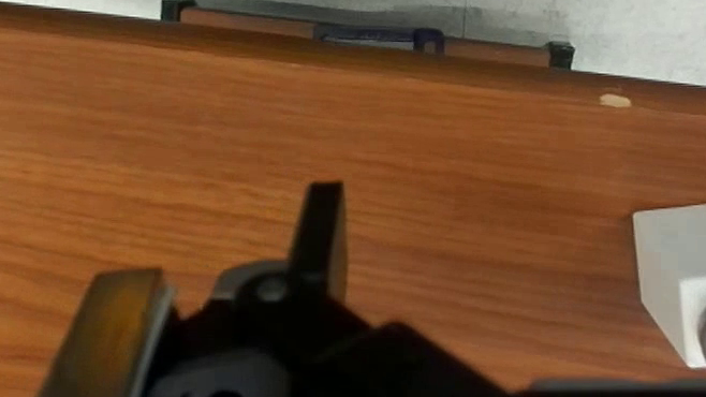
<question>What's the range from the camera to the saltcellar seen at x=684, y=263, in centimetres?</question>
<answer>25.0</answer>
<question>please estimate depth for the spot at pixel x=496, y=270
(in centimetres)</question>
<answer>32.3</answer>
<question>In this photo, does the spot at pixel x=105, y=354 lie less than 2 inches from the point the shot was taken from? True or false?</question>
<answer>False.</answer>
